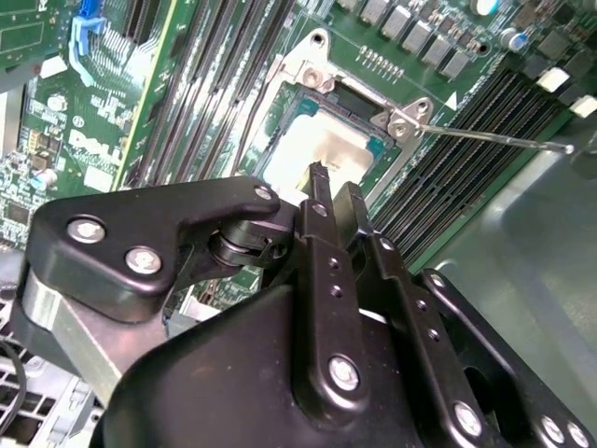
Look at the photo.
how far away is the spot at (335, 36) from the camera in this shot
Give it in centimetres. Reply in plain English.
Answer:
Roughly 15.2 centimeters from the viewpoint.
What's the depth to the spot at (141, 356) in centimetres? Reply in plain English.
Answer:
It's 6.2 centimeters away.
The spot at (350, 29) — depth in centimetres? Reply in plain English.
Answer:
Somewhere near 15.1 centimeters.
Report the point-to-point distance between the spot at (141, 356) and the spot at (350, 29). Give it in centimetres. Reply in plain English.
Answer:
About 14.3 centimeters apart.
